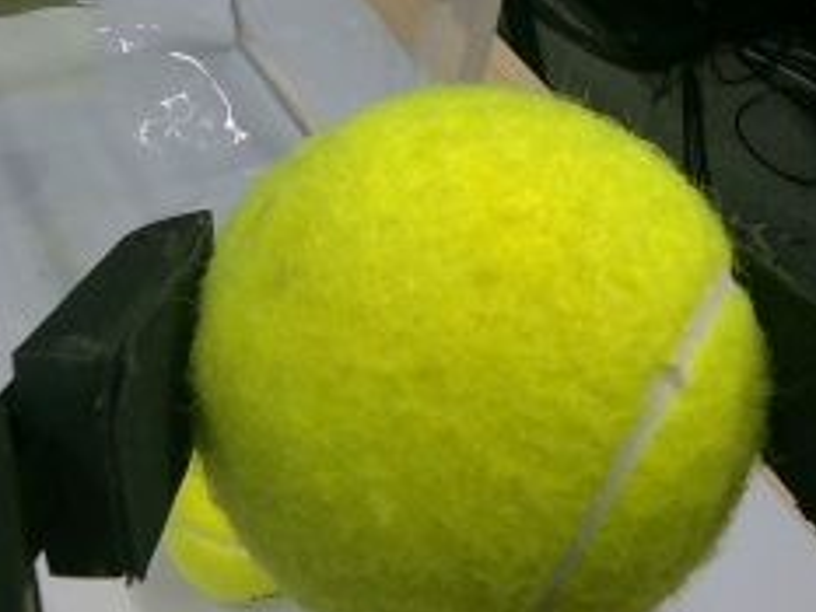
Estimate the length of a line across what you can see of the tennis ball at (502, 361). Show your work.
Physical size ~ 6.0 cm
Endpoints: (194, 361), (765, 361)
Size in pixels = 765 - 194 = 571 px
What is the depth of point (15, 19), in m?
0.462
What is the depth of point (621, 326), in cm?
6.9
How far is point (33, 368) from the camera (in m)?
0.067
